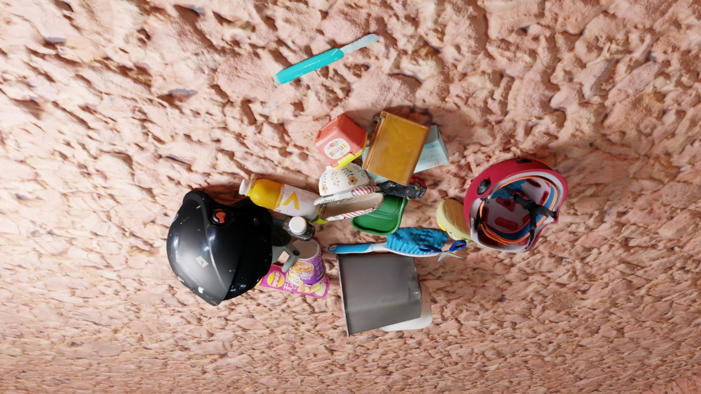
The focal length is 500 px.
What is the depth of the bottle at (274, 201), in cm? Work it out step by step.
Endpoints: (240, 185), (319, 209)
Actual size ~ 19.3 cm
Apparent size = sqrt((319 - 240)**2 + (209 - 185)**2) = 83 px
Distance from the camera = focal length * actual size / apparent size = 500 * 19.3 / 83 = 116.3 cm
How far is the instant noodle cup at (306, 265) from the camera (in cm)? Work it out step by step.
Endpoints: (306, 241), (306, 284)
Actual size ~ 11.9 cm
Apparent size = 284 - 241 = 43 px
Distance from the camera = focal length * actual size / apparent size = 500 * 11.9 / 43 = 138.4 cm
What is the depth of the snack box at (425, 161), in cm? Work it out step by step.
Endpoints: (368, 173), (446, 147)
Actual size ~ 17.6 cm
Apparent size = sqrt((446 - 368)**2 + (173 - 147)**2) = 82 px
Distance from the camera = focal length * actual size / apparent size = 500 * 17.6 / 82 = 107.3 cm
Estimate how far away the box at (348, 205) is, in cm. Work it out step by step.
Endpoints: (318, 212), (383, 195)
Actual size ~ 15.1 cm
Apparent size = sqrt((383 - 318)**2 + (212 - 195)**2) = 67 px
Distance from the camera = focal length * actual size / apparent size = 500 * 15.1 / 67 = 112.7 cm
